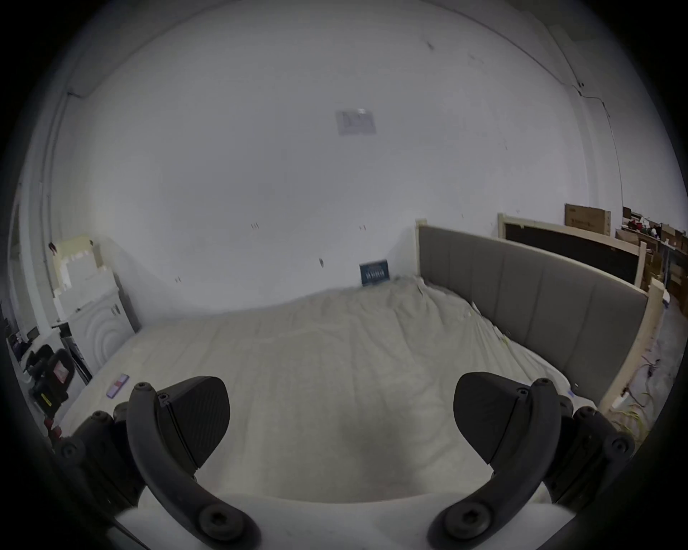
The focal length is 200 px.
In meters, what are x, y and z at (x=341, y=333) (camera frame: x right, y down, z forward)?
(-0.012, 0.222, 0.763)

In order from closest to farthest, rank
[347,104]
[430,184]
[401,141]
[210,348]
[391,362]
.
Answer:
[391,362] < [210,348] < [347,104] < [401,141] < [430,184]

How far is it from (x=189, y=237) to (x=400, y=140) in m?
1.421

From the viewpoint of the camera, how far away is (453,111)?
100.2 centimetres

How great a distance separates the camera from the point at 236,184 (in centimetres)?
97.2

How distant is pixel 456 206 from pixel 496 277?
0.862 metres

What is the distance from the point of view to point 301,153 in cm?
98.6

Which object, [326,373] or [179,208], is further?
[179,208]

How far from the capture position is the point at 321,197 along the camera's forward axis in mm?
1085

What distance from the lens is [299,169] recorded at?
1.013 meters

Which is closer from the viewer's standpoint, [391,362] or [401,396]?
[401,396]

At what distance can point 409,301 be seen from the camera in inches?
34.97

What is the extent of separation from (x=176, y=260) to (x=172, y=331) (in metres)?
0.454

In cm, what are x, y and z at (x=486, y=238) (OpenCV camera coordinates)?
(51.2, -13.3, 61.1)

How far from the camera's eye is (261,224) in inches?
42.11

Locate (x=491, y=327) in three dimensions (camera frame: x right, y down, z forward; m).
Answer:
(0.496, 0.176, 0.556)

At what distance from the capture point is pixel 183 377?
21.79 inches

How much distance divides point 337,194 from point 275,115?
2.008 ft

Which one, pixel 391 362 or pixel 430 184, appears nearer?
pixel 391 362

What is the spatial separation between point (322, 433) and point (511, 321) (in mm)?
639

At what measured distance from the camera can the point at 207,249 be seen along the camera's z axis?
1.047 meters

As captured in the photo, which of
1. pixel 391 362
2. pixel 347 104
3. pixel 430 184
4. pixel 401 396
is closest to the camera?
pixel 401 396

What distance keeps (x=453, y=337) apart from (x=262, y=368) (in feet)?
2.162
